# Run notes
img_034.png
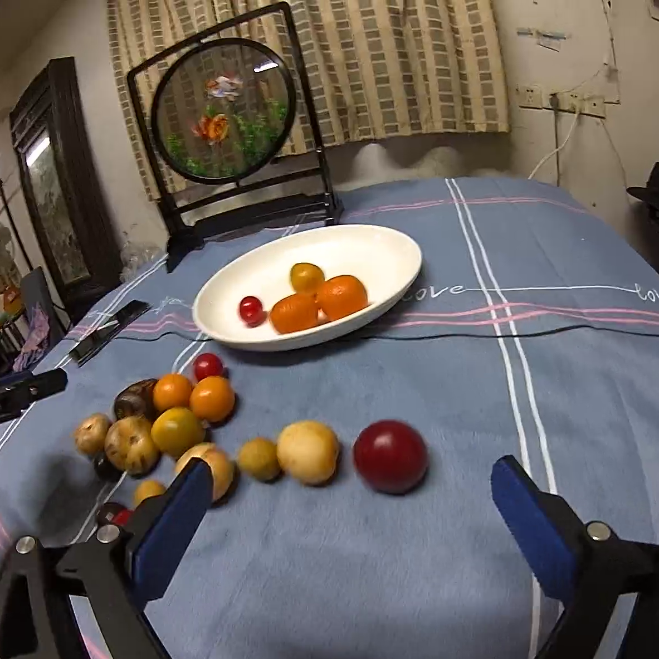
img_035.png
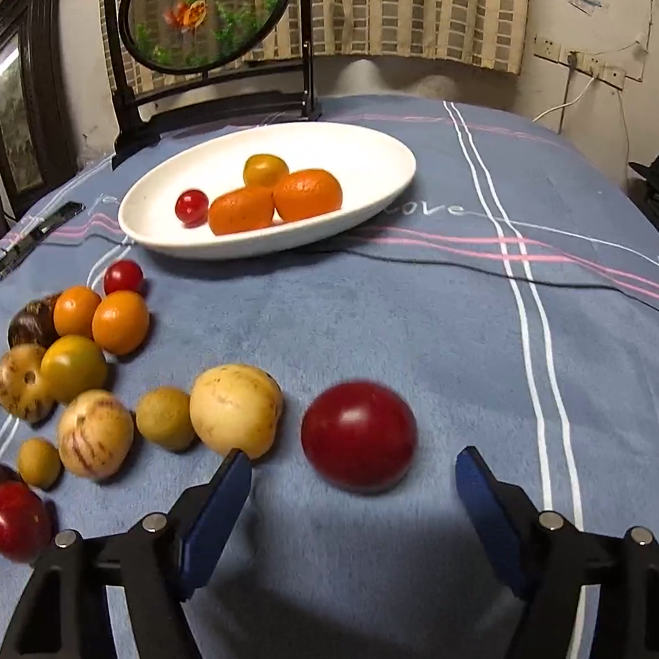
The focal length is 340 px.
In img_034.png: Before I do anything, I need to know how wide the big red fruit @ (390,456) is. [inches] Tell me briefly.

It measures about 1.6 inches.

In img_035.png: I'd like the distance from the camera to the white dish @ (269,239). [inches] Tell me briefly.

7.0 inches or so.

